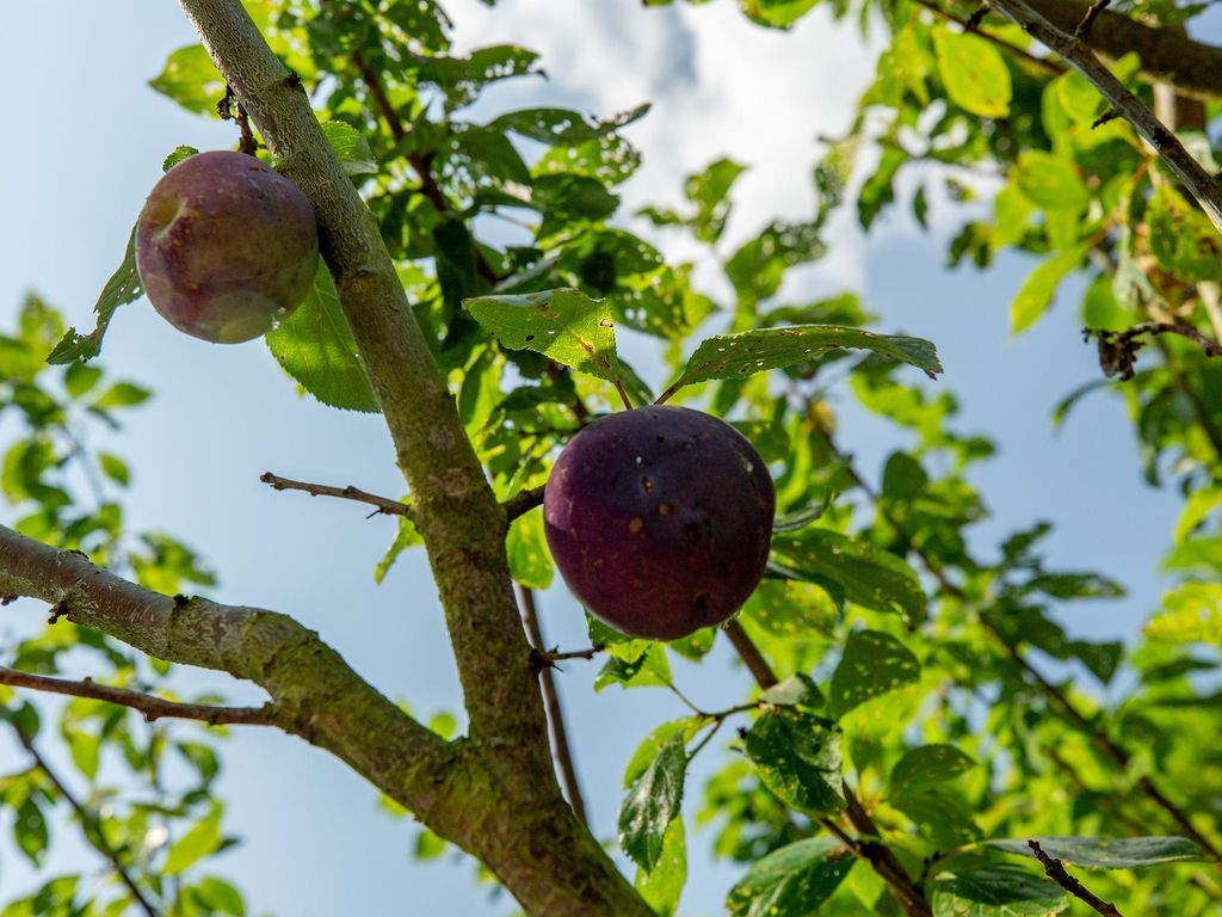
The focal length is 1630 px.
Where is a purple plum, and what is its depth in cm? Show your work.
Pixel: (659, 521)
Edges: (603, 418), (717, 621)
Span in pixels = sqrt((717 - 603)^2 + (621 - 418)^2) = 233 px
Real span: about 4.2 cm
Depth = focal length * real span / span in pixels = 1630 * 4.2 / 233 = 29.4 cm
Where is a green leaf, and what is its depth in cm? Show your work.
Pixel: (797, 350)
Edges: (690, 359), (929, 343)
Span in pixels = sqrt((929 - 690)^2 + (359 - 343)^2) = 240 px
Real span: about 4.5 cm
Depth = focal length * real span / span in pixels = 1630 * 4.5 / 240 = 30.6 cm
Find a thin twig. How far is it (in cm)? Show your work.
Pixel: (553, 708)
Edges: (520, 583), (581, 823)
Span in pixels = sqrt((581 - 520)^2 + (823 - 583)^2) = 248 px
Real span: about 6.8 cm
Depth = focal length * real span / span in pixels = 1630 * 6.8 / 248 = 44.7 cm
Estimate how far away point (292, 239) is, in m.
0.308
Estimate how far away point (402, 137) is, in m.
0.470
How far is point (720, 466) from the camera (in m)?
0.298
